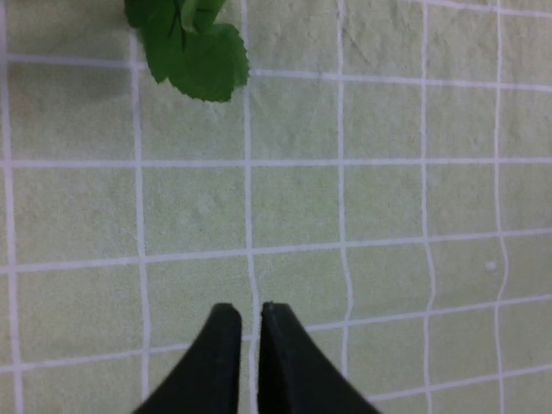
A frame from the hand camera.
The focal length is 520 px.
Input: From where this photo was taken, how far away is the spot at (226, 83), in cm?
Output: Approx. 19.4 centimetres
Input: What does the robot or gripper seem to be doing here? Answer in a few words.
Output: Reaching over a checked surface, perhaps towards the greenery
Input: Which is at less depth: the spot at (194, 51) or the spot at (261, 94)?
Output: The spot at (194, 51)
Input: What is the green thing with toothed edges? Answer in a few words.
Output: A leaf, real or artificial
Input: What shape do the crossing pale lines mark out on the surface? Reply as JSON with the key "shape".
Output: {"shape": "roughly rectangular"}
